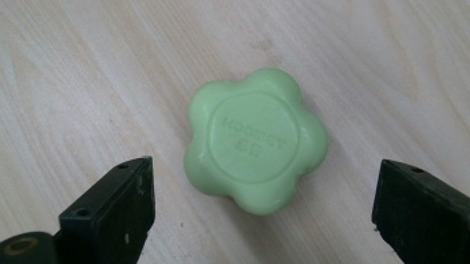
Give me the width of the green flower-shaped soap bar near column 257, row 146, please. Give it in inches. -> 2.2 inches
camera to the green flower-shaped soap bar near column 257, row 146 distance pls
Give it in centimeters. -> 11.9 centimeters
